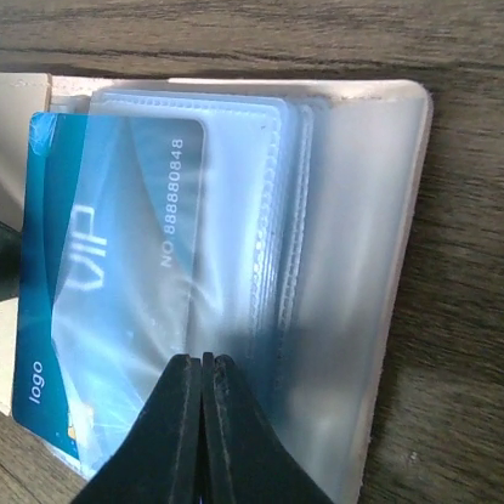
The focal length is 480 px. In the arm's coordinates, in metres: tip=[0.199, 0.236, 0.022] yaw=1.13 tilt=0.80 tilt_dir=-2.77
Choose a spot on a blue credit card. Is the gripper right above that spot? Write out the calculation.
Blue credit card: at (114, 182)
Where the gripper would land: (234, 371)
Error right in the image ≈ -0.021 m
Error up in the image ≈ 0.042 m
Image right, in the arm's axes = (cos(yaw), sin(yaw)) = (cos(1.13), sin(1.13)) = (0.427, 0.904)
Image up, in the arm's axes = (-sin(yaw), cos(yaw)) = (-0.904, 0.427)
Move = error right × image right + error up × image up = -0.021 × (0.427, 0.904) + 0.042 × (-0.904, 0.427) = (-0.047, -0.001) m
New position = tip + move = (0.199, 0.236) + (-0.047, -0.001) = (0.152, 0.235) m
Distance to move = √((-0.047)² + (-0.001)²) = 0.047 m
Lined up (within 0.02 m)? 0.047 ≥ 0.02, so no
